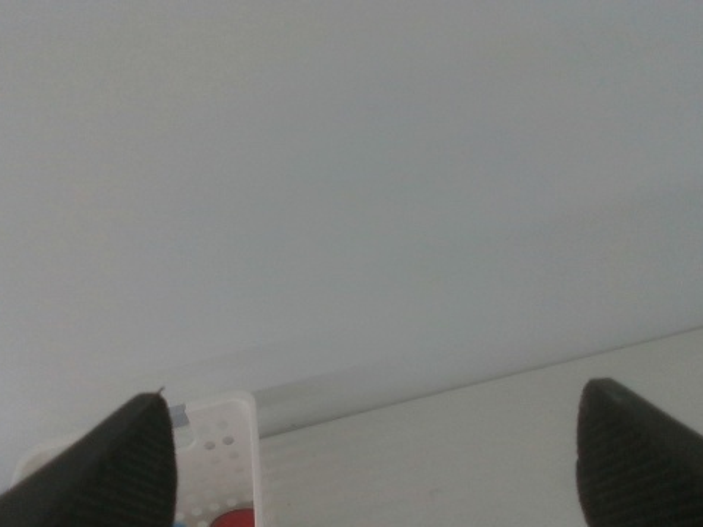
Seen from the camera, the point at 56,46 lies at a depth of 45.5 centimeters.
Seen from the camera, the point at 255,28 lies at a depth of 47.3 centimeters.
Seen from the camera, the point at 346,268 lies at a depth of 60.6 centimeters.
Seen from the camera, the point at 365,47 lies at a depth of 49.6 centimeters.
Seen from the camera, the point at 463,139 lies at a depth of 55.7 centimeters.
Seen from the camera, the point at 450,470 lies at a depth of 61.5 centimeters.
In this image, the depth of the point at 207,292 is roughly 59.1 centimeters.
